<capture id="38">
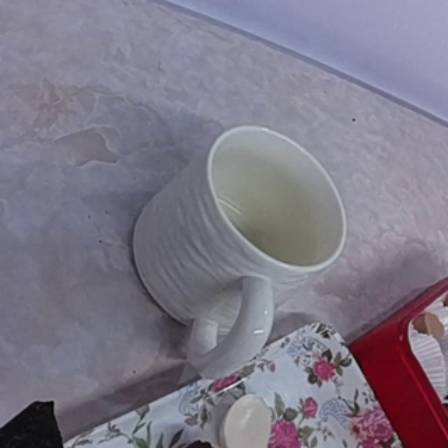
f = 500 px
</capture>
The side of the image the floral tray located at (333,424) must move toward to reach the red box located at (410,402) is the right.
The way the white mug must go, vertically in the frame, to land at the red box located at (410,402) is down.
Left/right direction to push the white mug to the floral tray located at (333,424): right.
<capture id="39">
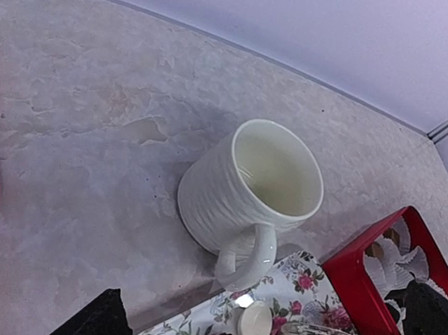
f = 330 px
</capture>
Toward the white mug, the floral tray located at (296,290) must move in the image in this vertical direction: up.
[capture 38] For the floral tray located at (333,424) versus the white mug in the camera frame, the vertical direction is down.
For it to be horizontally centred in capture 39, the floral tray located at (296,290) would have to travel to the left.
